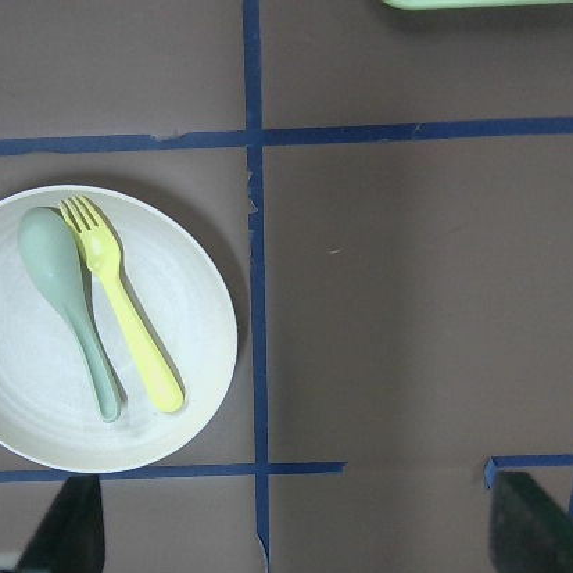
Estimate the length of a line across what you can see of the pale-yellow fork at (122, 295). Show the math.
Physical size ≈ 15.7 cm
Opposite edges: (76, 197), (177, 410)
Apparent size = √((177 - 76)² + (410 - 197)²) = 236 px
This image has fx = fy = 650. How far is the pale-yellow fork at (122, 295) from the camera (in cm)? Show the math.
Depth = focal length · physical size / apparent size = 650 · 15.7 / 236 = 43.2 cm
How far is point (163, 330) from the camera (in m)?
0.447
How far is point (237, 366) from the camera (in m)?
0.458
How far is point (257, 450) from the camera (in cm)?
48.1
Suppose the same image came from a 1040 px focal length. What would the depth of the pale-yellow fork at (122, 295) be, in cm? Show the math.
Depth = focal length · physical size / apparent size = 1040 · 15.7 / 236 = 69.2 cm
